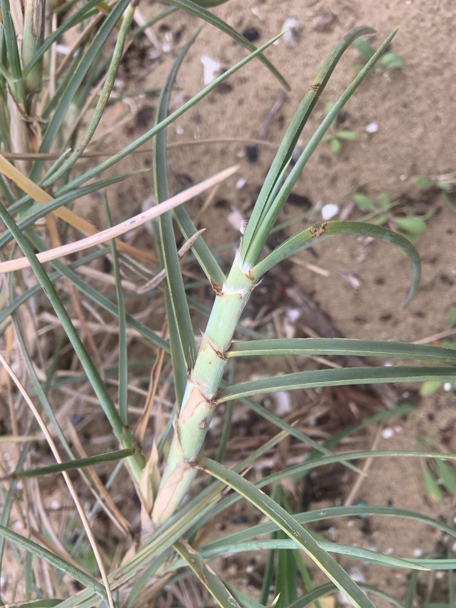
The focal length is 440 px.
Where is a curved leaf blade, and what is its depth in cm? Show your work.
Position in the image: (168, 223)
Opposite edges: (182, 372), (192, 36)
Span in pixels = sqrt((192 - 182)^2 + (372 - 36)^2) = 336 px
Real span ≈ 9.3 cm
Distance from the camera = focal length * real span / span in pixels = 440 * 9.3 / 336 = 12.2 cm
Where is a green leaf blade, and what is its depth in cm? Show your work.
Position in the image: (345, 230)
Opposite edges: (258, 262), (415, 249)
Span in pixels = sqrt((415 - 258)^2 + (262 - 249)^2) = 158 px
Real span ≈ 3.6 cm
Distance from the camera = focal length * real span / span in pixels = 440 * 3.6 / 158 = 10.0 cm
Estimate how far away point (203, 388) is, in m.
0.12
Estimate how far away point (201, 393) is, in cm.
11.9
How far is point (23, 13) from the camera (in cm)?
13.6
